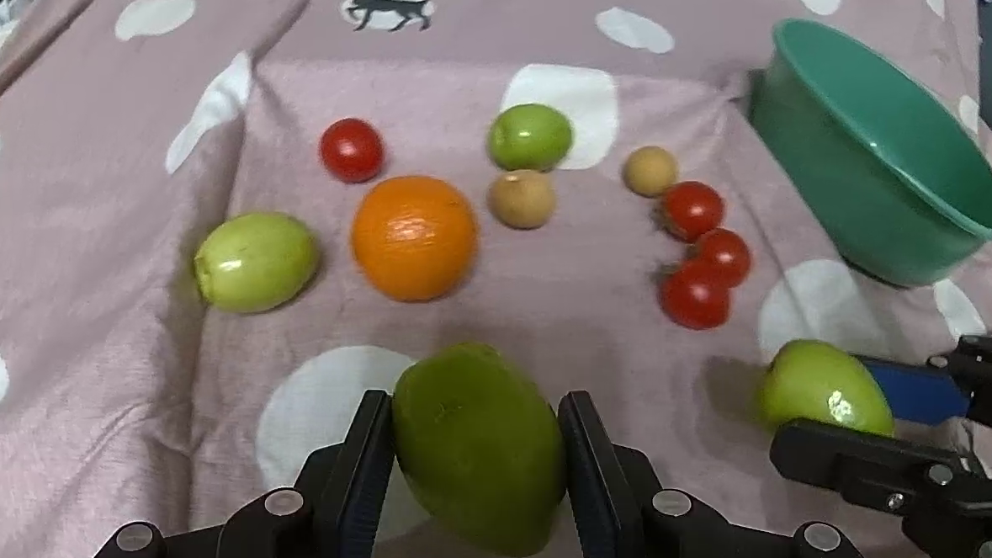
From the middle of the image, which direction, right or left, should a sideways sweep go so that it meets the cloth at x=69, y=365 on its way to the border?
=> left
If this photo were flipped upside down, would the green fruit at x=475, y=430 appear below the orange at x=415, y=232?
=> no
